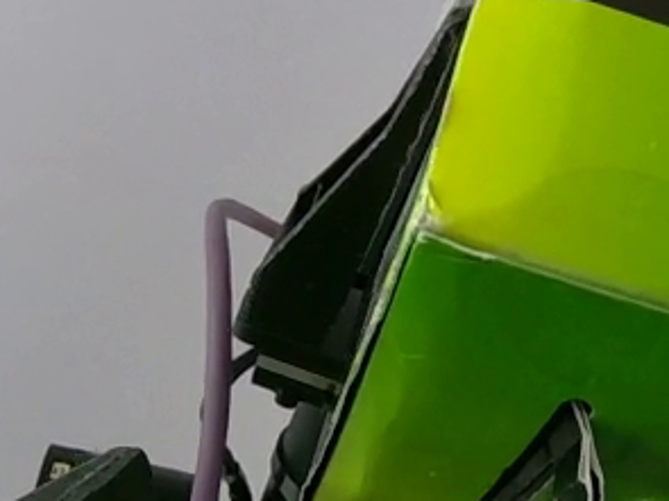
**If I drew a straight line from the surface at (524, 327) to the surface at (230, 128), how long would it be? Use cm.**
65.2

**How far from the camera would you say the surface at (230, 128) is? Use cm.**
73.2

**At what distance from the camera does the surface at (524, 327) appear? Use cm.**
9.7

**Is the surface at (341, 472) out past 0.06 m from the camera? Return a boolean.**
True

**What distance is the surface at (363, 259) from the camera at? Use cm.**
19.6

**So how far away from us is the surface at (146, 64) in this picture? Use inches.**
27.8

